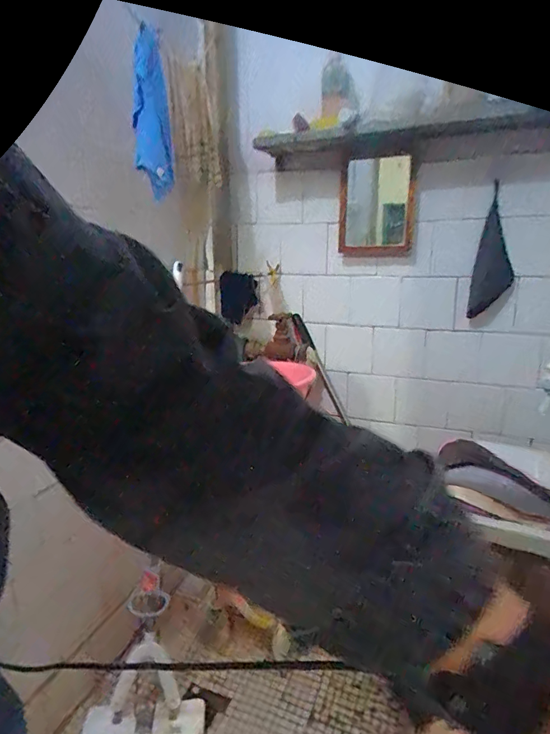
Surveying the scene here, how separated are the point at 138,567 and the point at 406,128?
1250 mm

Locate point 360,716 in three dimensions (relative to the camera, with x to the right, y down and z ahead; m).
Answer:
(0.222, 0.909, 1.140)

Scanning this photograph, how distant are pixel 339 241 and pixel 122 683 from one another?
1410 millimetres

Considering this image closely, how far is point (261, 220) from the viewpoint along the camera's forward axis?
5.066 feet

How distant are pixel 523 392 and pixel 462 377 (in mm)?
182

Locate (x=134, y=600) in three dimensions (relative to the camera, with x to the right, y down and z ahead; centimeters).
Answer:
(-36.1, 59.8, 112.3)

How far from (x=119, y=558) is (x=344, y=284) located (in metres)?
1.018

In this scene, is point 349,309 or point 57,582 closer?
point 57,582

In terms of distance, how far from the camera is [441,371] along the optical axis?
1423 mm

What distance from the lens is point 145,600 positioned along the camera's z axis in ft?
3.683

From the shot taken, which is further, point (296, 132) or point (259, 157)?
point (259, 157)

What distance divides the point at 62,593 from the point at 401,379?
117.4 cm

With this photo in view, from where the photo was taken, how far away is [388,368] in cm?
157.2

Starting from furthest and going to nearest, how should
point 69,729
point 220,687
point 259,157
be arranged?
point 259,157, point 220,687, point 69,729

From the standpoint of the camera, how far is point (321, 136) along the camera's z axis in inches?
48.03

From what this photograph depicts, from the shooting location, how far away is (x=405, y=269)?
130.6cm

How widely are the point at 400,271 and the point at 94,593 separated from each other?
4.032 ft

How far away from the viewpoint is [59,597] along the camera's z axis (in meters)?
1.124

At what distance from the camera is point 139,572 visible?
1129 millimetres

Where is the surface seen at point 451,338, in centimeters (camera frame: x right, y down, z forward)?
(53.3, -8.7, 132.2)

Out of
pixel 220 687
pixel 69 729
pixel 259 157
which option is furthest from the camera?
pixel 259 157

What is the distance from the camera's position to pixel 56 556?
1.137 m
